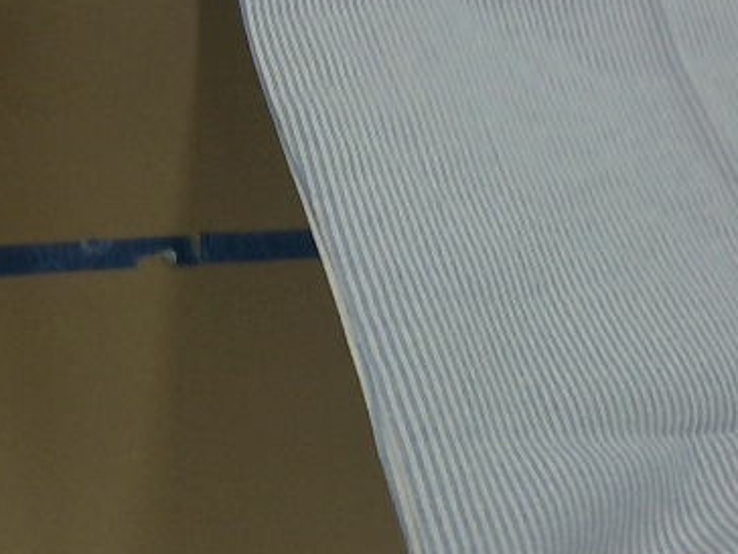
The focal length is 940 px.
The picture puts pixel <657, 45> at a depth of 30.1 centimetres.
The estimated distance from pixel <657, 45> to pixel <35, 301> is 21.8 centimetres.
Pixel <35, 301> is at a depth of 31.0 centimetres.
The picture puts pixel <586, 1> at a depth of 29.9 centimetres.
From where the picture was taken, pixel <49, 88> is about 29.5 centimetres away.
